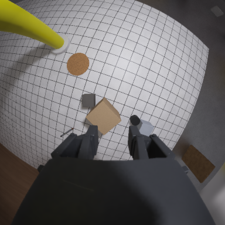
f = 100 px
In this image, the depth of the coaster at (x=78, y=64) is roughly 34.8 centimetres.
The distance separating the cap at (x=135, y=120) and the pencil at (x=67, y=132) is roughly 30.0 centimetres.
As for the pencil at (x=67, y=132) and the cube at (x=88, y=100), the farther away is the pencil.
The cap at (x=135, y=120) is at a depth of 39.0 centimetres.
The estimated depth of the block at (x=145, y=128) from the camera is 37.1 centimetres.
